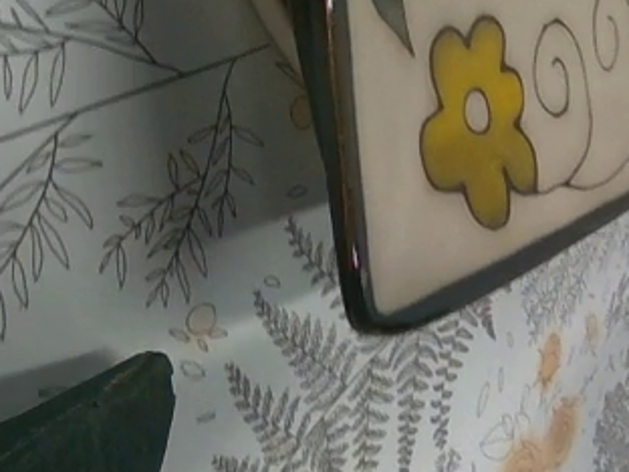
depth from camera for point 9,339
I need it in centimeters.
14 cm.
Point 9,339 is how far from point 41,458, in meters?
0.05 m.
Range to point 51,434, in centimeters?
11 cm.
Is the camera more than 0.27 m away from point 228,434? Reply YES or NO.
NO.
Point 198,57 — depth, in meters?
0.17 m.
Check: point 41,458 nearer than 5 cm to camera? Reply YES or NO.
NO.
